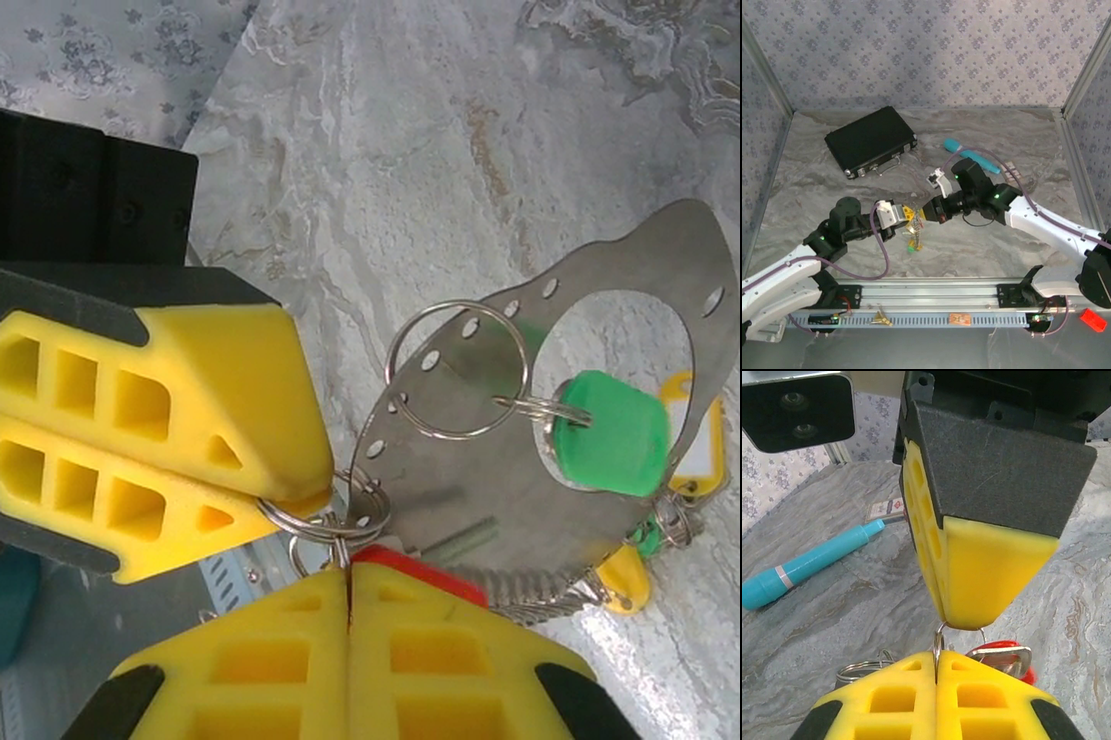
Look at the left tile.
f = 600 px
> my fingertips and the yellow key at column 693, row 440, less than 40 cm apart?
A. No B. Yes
B. Yes
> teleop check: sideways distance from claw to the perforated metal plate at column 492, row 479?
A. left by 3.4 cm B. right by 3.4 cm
B. right by 3.4 cm
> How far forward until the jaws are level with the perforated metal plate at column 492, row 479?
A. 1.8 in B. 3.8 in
A. 1.8 in
